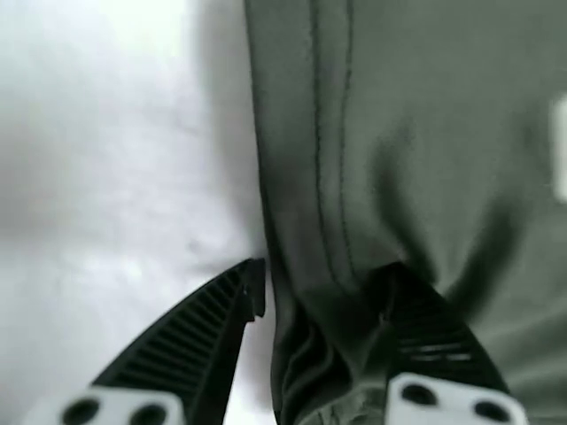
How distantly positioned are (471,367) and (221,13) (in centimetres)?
9.8

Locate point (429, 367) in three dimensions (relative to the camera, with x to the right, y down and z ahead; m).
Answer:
(0.030, 0.031, 0.082)

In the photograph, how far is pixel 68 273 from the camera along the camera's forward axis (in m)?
0.13

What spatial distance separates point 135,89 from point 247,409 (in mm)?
132

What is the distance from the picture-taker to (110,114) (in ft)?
0.36

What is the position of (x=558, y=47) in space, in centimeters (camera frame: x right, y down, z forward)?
(7.2, -4.3, 10.4)

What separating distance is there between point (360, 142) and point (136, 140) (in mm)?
63

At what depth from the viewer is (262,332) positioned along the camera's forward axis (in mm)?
146

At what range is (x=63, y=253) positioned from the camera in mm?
128

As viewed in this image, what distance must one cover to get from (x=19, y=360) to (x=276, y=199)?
4.44 inches

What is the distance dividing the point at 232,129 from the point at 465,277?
0.288 ft

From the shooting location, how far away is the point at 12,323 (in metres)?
0.14

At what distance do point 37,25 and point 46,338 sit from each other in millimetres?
103

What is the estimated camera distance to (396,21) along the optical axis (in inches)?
4.06

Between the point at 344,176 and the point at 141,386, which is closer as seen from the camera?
the point at 141,386

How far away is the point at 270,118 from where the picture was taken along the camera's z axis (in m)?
0.11

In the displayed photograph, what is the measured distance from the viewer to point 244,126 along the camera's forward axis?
111mm

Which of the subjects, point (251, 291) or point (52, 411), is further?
point (251, 291)

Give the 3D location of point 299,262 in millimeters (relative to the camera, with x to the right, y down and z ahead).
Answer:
(5, 16, 128)

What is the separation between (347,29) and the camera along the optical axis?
10.3 centimetres
